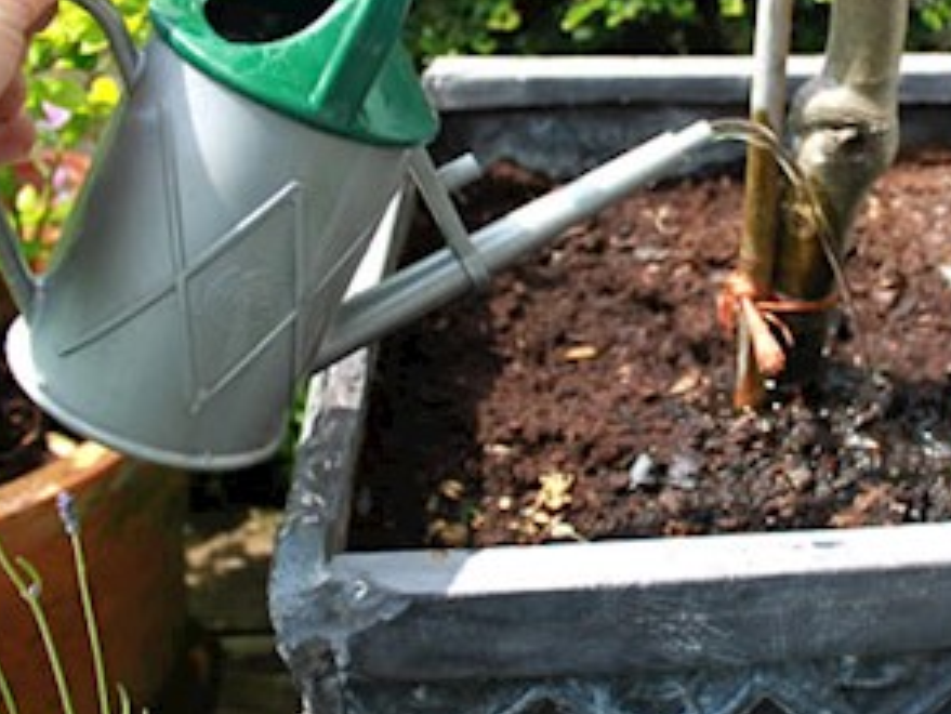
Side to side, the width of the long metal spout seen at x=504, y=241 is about 2 cm.
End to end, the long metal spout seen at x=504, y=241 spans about 19 cm.
